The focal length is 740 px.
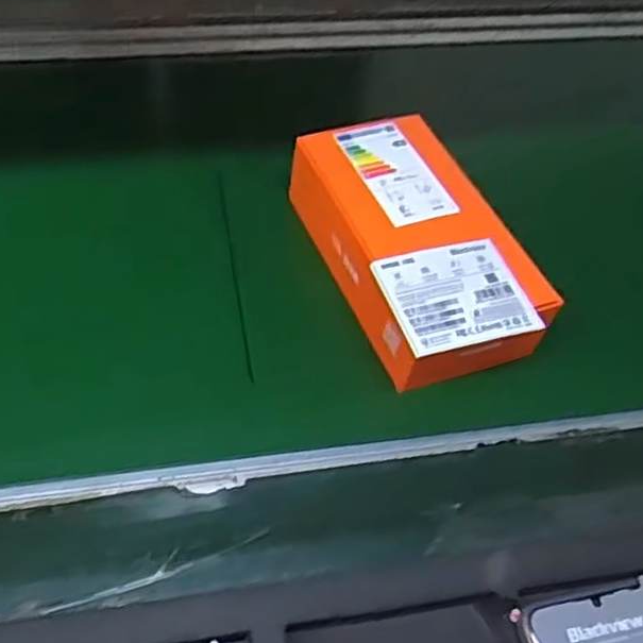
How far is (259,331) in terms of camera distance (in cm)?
55.4

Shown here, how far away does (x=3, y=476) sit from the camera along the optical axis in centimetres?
53.2

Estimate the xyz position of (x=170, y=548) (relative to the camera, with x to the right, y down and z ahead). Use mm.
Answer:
(-80, 120, 377)

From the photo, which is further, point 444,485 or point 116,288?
point 116,288

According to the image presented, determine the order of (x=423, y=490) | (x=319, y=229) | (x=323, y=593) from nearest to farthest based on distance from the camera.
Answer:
(x=323, y=593) < (x=423, y=490) < (x=319, y=229)

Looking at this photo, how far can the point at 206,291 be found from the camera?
55.0 centimetres

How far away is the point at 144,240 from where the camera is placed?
559 mm

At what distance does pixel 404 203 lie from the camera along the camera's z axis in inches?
19.63

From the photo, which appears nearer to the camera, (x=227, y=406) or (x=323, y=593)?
(x=323, y=593)

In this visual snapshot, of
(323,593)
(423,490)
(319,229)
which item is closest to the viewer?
(323,593)

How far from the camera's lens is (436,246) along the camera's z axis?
0.48 metres

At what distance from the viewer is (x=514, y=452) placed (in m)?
0.45

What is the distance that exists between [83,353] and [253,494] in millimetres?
224

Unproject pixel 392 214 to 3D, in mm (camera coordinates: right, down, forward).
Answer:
(45, -69, 492)

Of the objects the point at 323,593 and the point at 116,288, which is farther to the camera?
the point at 116,288

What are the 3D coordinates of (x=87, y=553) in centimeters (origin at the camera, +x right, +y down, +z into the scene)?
(-12.2, 12.1, 37.0)

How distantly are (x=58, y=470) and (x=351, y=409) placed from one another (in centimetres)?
22.7

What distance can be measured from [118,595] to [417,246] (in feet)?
0.91

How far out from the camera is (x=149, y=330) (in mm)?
557

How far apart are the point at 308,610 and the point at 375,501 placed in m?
0.09

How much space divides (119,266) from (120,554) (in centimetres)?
25.3

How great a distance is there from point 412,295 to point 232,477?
0.15m

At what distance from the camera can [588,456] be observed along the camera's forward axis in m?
0.46
